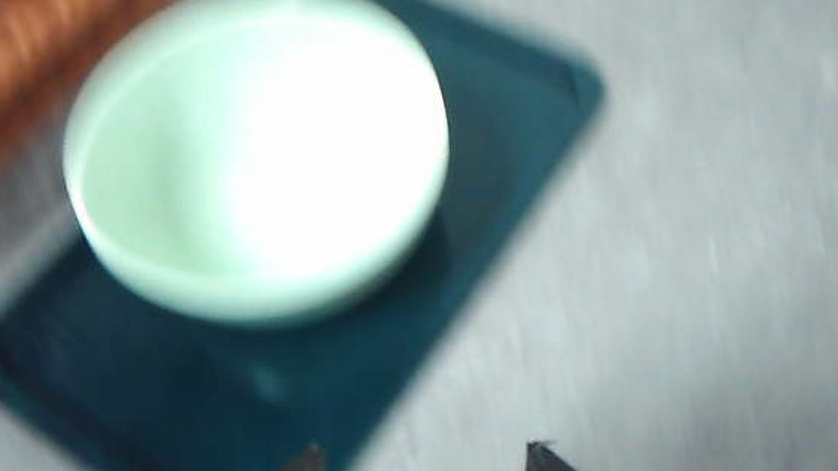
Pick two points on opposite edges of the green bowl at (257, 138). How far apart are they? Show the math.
Actual span: about 13.0 cm
Edges: (64, 171), (446, 136)
Span in pixels = sqrt((446 - 64)^2 + (171 - 136)^2) = 384 px
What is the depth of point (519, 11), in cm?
33.2
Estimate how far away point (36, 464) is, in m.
0.26
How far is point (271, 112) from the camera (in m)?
0.29
